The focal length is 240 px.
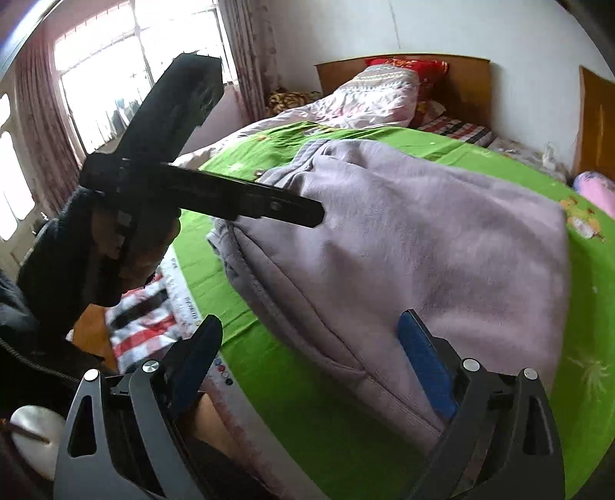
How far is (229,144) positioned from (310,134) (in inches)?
18.36

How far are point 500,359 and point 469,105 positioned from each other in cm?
160.4

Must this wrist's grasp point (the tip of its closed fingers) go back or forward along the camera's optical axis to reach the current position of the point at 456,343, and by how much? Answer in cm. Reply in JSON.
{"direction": "back", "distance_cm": 3.5}

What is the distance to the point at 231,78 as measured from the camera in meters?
1.682

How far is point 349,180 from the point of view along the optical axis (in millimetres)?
197

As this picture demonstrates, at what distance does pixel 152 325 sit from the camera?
43.2cm

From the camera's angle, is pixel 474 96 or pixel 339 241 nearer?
pixel 339 241

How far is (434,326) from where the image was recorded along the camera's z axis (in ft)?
0.346

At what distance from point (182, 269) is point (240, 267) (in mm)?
136

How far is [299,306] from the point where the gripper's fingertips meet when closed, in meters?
0.012

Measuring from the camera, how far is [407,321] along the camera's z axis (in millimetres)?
101

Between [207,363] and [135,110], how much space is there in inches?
91.99

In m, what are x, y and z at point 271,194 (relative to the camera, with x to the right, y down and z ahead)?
(-0.023, -0.037, 0.141)

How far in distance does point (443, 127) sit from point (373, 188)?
127.2 centimetres

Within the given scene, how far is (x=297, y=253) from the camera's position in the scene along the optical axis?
6.17 inches

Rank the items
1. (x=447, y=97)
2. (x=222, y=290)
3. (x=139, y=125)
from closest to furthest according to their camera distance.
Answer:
(x=139, y=125) → (x=222, y=290) → (x=447, y=97)

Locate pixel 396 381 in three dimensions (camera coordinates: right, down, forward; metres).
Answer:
(0.038, 0.055, 0.089)

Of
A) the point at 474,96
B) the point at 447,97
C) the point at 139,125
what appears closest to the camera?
the point at 139,125

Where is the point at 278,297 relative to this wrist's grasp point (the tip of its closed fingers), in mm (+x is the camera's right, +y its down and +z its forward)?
(-19, -12, 6)

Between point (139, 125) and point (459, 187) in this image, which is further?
point (459, 187)

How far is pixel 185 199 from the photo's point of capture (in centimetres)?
11.5

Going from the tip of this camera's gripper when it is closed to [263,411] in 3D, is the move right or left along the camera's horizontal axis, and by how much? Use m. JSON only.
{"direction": "left", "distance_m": 0.031}

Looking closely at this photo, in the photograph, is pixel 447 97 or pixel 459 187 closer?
pixel 459 187

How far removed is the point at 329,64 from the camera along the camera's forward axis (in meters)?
1.549

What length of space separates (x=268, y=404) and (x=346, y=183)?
0.180 metres

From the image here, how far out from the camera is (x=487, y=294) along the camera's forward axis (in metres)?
0.110

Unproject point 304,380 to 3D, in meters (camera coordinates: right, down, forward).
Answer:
(-0.003, 0.081, 0.139)
